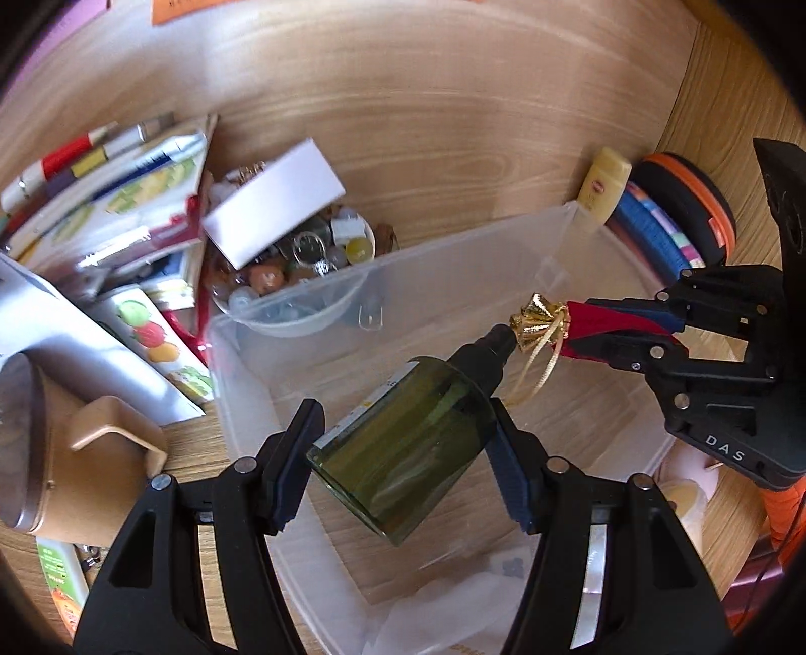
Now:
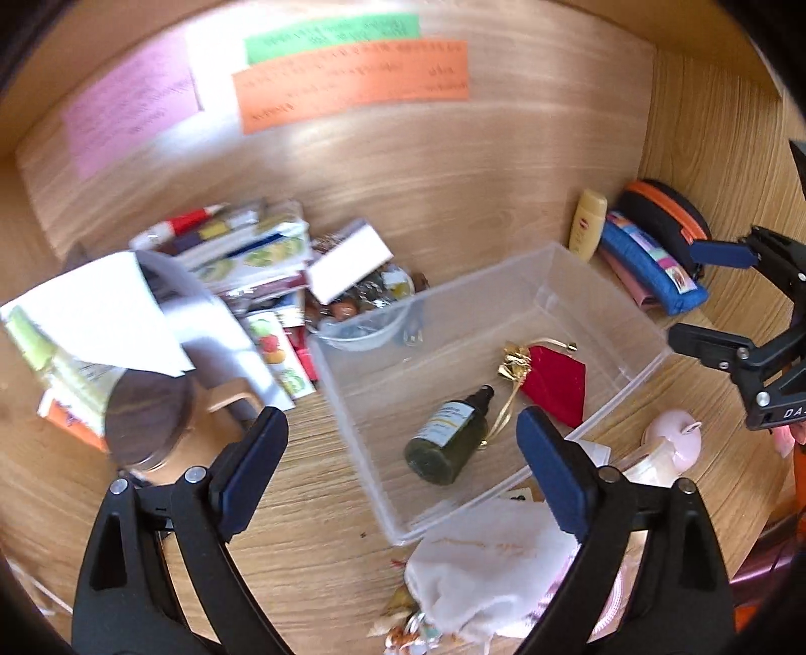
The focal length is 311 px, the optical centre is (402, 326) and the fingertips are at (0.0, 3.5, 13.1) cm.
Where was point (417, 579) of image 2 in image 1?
out of view
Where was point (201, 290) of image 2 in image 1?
[20, 273]
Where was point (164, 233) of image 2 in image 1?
[35, 177]
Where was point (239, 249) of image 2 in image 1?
[108, 186]
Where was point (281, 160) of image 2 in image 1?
[201, 58]
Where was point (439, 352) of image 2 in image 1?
[407, 340]
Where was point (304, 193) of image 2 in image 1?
[230, 104]
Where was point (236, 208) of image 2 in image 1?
[125, 129]
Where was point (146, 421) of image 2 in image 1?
[5, 470]
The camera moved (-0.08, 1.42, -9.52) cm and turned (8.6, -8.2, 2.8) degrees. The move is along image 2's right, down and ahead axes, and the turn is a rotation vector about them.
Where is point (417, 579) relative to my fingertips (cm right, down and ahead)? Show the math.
Match in image 1: out of view, so can't triangulate
Depth by eye ≈ 12.6 cm
Right of the camera ≈ 0.8 cm
Down from the camera ≈ 13.6 cm
Offset = (right, down, depth) - fingertips = (0.8, 13.6, 12.6) - (0.0, 3.5, 13.1) = (0.8, 10.1, -0.5) cm
If I closed now, would that point be between the fingertips? no
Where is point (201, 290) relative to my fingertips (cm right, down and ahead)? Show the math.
Match in image 1: (20, 273)
Lens distortion: too large to triangulate
Depth by eye ≈ 14.7 cm
Right of the camera ≈ -11.3 cm
Down from the camera ≈ -2.0 cm
Offset = (right, down, depth) - fingertips = (-11.3, -2.0, 14.7) - (0.0, 3.5, 13.1) = (-11.3, -5.5, 1.6) cm
If I closed now, would that point be between the fingertips? no
